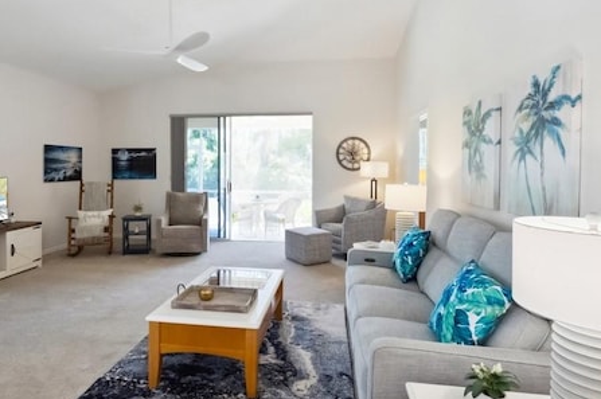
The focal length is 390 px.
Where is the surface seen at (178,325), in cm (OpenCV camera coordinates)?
(-70, 71, 223)

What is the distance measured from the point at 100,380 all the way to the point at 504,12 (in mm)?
3268

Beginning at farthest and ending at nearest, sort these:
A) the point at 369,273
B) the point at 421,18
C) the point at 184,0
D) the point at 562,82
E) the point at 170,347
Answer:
the point at 421,18, the point at 184,0, the point at 369,273, the point at 170,347, the point at 562,82

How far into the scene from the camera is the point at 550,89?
1.86m

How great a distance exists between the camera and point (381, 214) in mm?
5459

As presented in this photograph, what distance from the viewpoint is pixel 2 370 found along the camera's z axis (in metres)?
2.39

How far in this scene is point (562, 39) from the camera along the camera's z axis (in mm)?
1763

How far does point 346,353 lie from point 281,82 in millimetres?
4850

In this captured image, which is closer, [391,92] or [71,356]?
[71,356]

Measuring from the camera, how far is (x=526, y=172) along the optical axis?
211cm

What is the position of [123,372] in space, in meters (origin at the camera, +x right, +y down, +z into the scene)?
(-1.10, 1.06, 2.40)

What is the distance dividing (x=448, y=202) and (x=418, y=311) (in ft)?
4.88

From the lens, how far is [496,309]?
1.74 metres

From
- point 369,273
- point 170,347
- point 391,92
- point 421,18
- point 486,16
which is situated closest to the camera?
point 170,347

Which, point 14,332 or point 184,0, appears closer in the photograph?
point 14,332

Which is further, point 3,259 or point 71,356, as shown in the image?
point 3,259

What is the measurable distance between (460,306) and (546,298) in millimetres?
815

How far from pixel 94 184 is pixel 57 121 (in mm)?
1071

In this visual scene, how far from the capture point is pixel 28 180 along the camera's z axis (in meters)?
5.06

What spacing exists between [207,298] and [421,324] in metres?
1.25

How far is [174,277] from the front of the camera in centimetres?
447

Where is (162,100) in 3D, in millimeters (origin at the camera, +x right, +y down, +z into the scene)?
(-2417, -1737, 6542)

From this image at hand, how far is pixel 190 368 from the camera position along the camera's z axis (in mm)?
2475
